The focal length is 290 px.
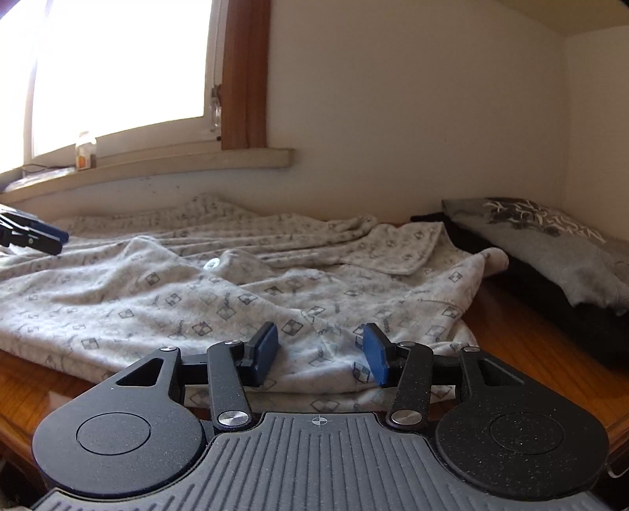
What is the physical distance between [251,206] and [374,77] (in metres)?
0.277

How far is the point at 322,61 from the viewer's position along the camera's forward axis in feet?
1.150

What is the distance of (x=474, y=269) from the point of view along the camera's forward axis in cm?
18.7

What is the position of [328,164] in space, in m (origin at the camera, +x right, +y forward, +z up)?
(0.014, 0.408, 0.146)

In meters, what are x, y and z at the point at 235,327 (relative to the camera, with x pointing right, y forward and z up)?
(-0.049, 0.165, -0.037)

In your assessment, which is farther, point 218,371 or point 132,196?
point 132,196

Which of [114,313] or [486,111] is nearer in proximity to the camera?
[114,313]

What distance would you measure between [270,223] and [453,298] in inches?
10.53

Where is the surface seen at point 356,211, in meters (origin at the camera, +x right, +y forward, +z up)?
(0.059, 0.436, 0.080)

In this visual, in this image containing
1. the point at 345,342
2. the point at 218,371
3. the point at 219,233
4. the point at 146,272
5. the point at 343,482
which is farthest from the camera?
the point at 219,233

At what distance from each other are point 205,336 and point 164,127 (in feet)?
1.550

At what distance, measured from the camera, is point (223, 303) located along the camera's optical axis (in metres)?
0.176

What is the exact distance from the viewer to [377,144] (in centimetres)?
40.6

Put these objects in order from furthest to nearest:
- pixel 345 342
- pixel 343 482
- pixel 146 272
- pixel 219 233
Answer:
pixel 219 233, pixel 146 272, pixel 345 342, pixel 343 482

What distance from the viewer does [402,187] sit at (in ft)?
1.420

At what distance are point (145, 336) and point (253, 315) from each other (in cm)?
6.7

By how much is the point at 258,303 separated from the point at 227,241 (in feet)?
0.507

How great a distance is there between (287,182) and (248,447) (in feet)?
1.309

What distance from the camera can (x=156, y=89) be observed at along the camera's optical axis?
0.418 m

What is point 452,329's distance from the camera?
16.2cm

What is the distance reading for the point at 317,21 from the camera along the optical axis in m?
0.324

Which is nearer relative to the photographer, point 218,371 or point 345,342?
point 218,371

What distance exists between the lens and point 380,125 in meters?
0.396
